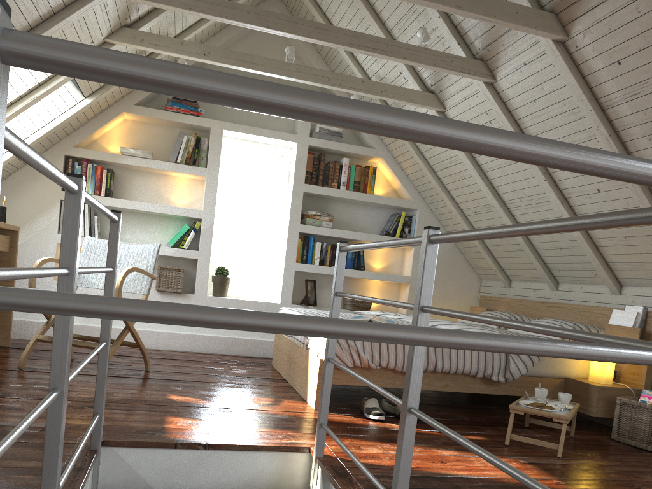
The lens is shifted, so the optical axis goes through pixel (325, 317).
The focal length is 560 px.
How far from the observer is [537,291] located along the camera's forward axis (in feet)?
14.1

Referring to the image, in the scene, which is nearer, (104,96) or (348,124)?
(348,124)

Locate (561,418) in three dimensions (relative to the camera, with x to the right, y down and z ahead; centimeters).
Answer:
(107, 46, 254)

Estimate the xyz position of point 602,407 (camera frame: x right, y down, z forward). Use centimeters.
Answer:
(152, 49, 307)

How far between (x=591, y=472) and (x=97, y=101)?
3.69 metres

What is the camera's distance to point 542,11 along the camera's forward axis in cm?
247

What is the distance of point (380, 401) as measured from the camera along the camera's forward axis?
3320mm

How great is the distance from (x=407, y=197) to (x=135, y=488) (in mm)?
3598

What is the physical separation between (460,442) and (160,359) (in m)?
3.16

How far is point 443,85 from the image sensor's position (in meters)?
3.51

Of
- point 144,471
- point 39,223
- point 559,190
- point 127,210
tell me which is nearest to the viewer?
point 144,471

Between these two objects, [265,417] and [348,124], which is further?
[265,417]

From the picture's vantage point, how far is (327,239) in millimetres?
4921

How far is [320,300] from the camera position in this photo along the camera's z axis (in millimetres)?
4954

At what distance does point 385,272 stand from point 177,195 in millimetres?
1920

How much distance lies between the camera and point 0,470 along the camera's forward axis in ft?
5.47

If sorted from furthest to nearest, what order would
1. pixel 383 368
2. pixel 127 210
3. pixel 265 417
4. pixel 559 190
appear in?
pixel 127 210
pixel 559 190
pixel 383 368
pixel 265 417

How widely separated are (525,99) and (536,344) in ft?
9.61

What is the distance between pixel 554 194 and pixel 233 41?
9.35 ft

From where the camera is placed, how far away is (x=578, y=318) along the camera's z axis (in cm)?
368

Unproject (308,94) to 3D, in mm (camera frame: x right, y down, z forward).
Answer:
(-13, -167, 421)

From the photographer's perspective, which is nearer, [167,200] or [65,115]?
[65,115]

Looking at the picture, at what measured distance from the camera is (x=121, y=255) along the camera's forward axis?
3491 millimetres
